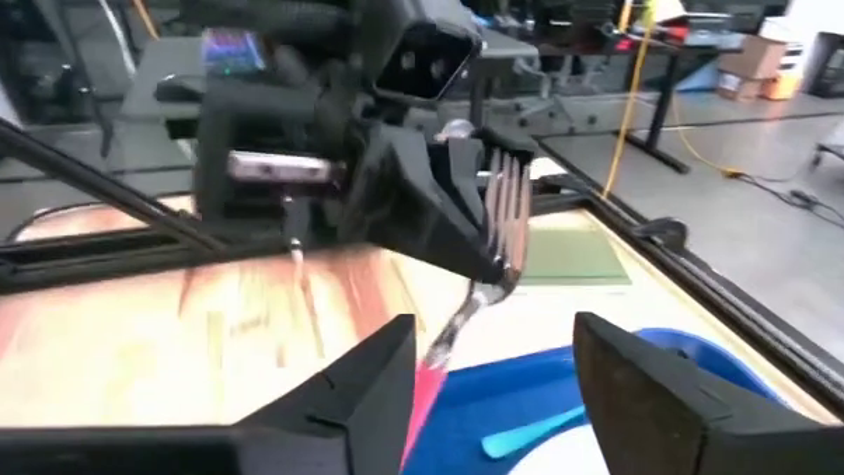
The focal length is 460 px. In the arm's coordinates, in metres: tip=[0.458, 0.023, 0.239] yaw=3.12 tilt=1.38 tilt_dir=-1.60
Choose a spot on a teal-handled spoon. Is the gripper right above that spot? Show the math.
Teal-handled spoon: at (506, 442)
Where the gripper would land: below the picture
Error right in the picture ~ 0.036 m
Error up in the picture ~ 0.140 m
Picture right, in the arm's axes = (cos(yaw), sin(yaw)) = (cos(3.12), sin(3.12)) = (-1.000, 0.022)
Picture up, in the arm's axes = (-sin(yaw), cos(yaw)) = (-0.022, -1.000)
Move = error right * picture right + error up * picture up = 0.036 * (-1.000, 0.022) + 0.140 * (-0.022, -1.000) = (-0.039, -0.139) m
Goal = tip + move = (0.458, 0.023) + (-0.039, -0.139) = (0.419, -0.116) m
Distance to move = sqrt((-0.039)**2 + (-0.139)**2) = 0.144 m
Lined up (within 0.02 m)? 0.144 >= 0.02, so no
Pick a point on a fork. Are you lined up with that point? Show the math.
Fork: at (506, 202)
Where the gripper would land: below the picture
Error right in the picture ~ 0.012 m
Error up in the picture ~ 0.113 m
Picture right, in the arm's axes = (cos(yaw), sin(yaw)) = (cos(3.12), sin(3.12)) = (-1.000, 0.022)
Picture up, in the arm's axes = (-sin(yaw), cos(yaw)) = (-0.022, -1.000)
Move = error right * picture right + error up * picture up = 0.012 * (-1.000, 0.022) + 0.113 * (-0.022, -1.000) = (-0.014, -0.113) m
Goal = tip + move = (0.458, 0.023) + (-0.014, -0.113) = (0.444, -0.090) m
Distance to move = sqrt((-0.014)**2 + (-0.113)**2) = 0.114 m
Lined up (within 0.02 m)? 0.114 >= 0.02, so no
